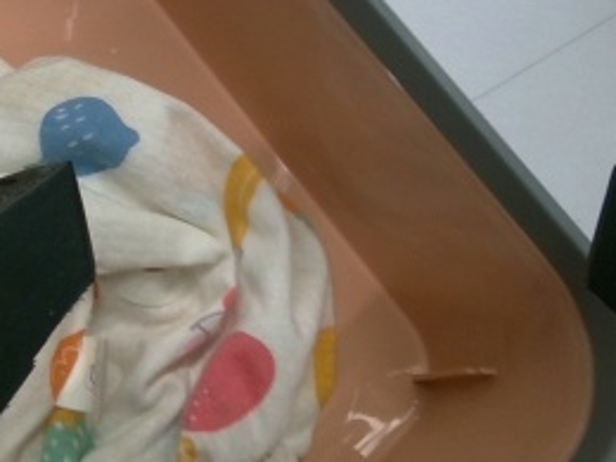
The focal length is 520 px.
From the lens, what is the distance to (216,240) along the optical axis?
0.17 metres

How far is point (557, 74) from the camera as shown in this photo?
0.27 meters

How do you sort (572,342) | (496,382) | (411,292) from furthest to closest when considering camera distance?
(411,292) > (496,382) > (572,342)

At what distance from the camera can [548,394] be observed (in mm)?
137

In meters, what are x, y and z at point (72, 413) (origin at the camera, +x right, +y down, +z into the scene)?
(-0.065, 0.050, 0.140)

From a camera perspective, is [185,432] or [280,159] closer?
[185,432]

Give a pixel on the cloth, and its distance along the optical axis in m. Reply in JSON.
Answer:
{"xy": [164, 287], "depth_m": 0.163}

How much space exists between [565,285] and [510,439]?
0.04 m

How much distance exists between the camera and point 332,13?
148mm

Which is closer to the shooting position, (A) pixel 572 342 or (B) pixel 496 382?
(A) pixel 572 342

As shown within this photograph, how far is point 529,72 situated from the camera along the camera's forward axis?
26.8cm

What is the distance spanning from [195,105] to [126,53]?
0.04 m

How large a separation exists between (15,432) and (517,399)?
137mm

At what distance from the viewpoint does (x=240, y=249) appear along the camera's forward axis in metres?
0.17

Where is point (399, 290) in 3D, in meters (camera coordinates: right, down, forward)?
(0.034, 0.022, 0.196)

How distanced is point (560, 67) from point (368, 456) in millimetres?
224

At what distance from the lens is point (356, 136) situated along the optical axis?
0.17 m

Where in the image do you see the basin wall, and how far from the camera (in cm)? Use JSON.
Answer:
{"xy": [460, 287], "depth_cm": 16.6}

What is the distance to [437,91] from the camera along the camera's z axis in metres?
0.13
